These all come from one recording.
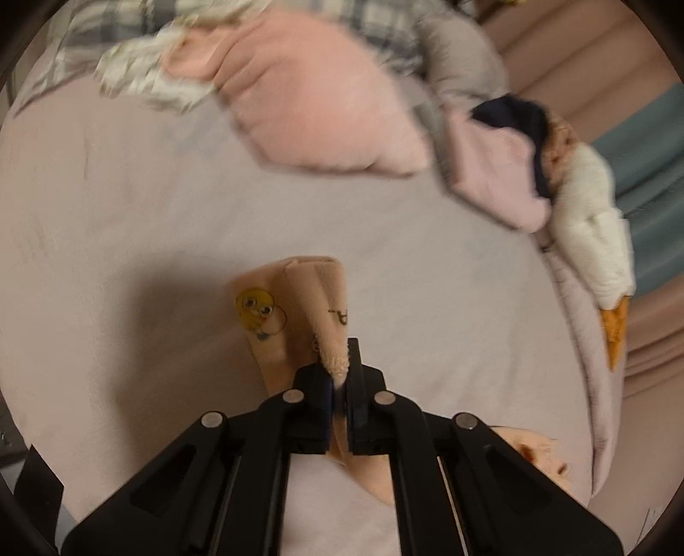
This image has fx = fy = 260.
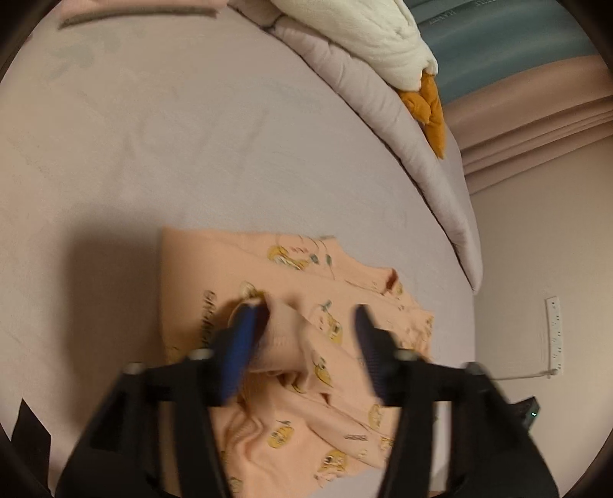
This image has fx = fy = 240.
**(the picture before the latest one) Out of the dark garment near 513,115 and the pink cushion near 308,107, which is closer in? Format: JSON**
{"value": "pink cushion"}

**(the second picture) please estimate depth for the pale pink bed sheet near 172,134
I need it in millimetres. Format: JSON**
{"value_mm": 149}

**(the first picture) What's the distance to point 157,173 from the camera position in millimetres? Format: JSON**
{"value_mm": 145}

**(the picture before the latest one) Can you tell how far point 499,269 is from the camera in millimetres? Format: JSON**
{"value_mm": 321}

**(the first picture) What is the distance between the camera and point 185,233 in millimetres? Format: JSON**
{"value_mm": 145}

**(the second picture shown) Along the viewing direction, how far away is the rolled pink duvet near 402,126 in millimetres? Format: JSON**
{"value_mm": 406}

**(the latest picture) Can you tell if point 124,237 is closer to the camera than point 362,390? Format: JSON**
{"value": true}

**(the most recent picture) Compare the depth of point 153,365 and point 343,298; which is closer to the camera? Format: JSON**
{"value": "point 153,365"}

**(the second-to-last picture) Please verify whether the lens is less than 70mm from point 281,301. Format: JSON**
{"value": false}

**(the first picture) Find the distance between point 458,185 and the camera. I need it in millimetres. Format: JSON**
{"value_mm": 288}

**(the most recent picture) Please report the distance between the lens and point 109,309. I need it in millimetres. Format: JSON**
{"value_mm": 97}

